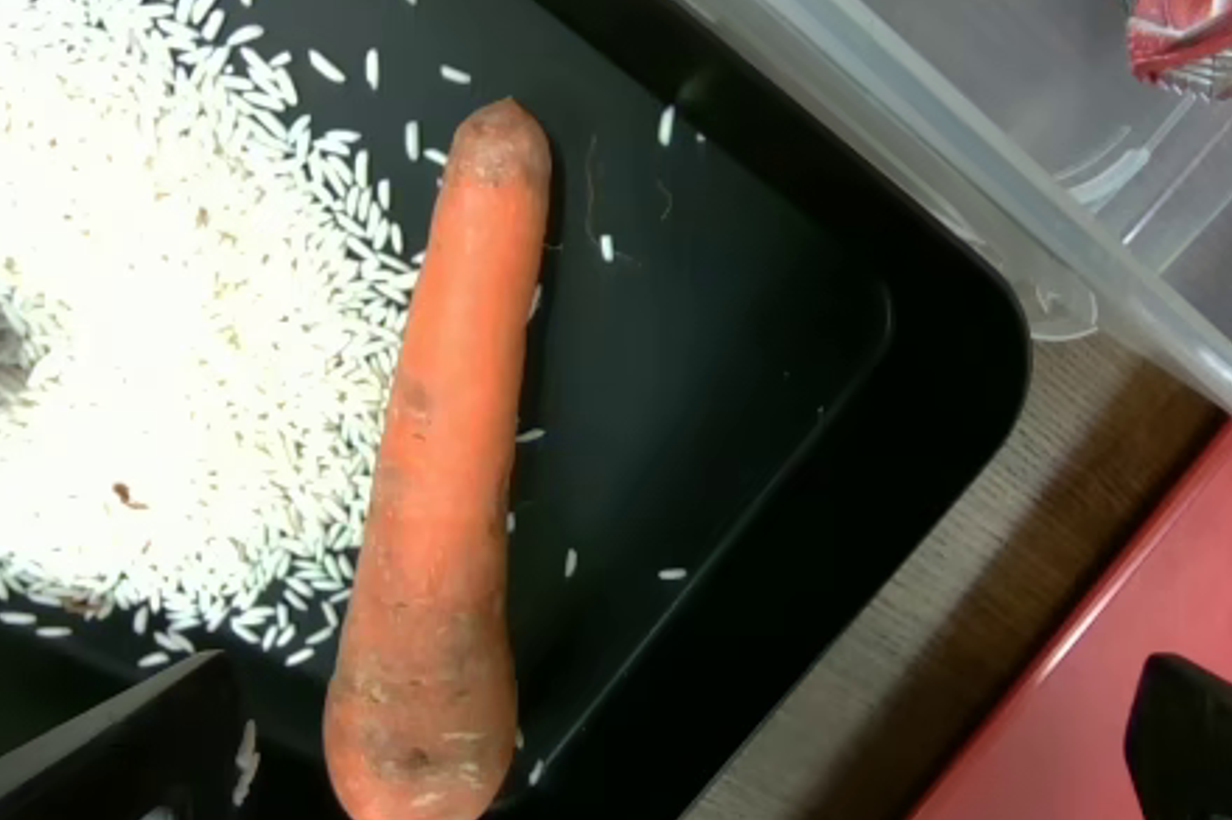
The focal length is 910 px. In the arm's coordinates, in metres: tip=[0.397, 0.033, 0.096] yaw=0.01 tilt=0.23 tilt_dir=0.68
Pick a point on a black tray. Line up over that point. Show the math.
Black tray: pixel (779, 379)
Going straight down, the gripper lands at: (605, 388)
Error right in the image ≈ 0.038 m
Error up in the image ≈ 0.001 m
Image right, in the arm's axes = (cos(yaw), sin(yaw)) = (cos(0.01), sin(0.01)) = (1.000, 0.010)
Image up, in the arm's axes = (-sin(yaw), cos(yaw)) = (-0.010, 1.000)
Move = error right * image right + error up * image up = 0.038 * (1.000, 0.010) + 0.001 * (-0.010, 1.000) = (0.038, 0.001) m
Goal = tip + move = (0.397, 0.033) + (0.038, 0.001) = (0.435, 0.034) m
Distance to move = sqrt(0.038^2 + 0.001^2) = 0.038 m
Already lined up (within 0.02 m)? 0.038 >= 0.02, so no
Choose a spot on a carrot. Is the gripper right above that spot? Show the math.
Carrot: pixel (418, 729)
Going straight down, the gripper lands at: (605, 388)
Error right in the image ≈ -0.040 m
Error up in the image ≈ -0.055 m
Image right, in the arm's axes = (cos(yaw), sin(yaw)) = (cos(0.01), sin(0.01)) = (1.000, 0.010)
Image up, in the arm's axes = (-sin(yaw), cos(yaw)) = (-0.010, 1.000)
Move = error right * image right + error up * image up = -0.040 * (1.000, 0.010) + (-0.055) * (-0.010, 1.000) = (-0.039, -0.055) m
Goal = tip + move = (0.397, 0.033) + (-0.039, -0.055) = (0.358, -0.022) m
Distance to move = sqrt((-0.039)^2 + (-0.055)^2) = 0.067 m
Lined up (within 0.02 m)? 0.067 >= 0.02, so no
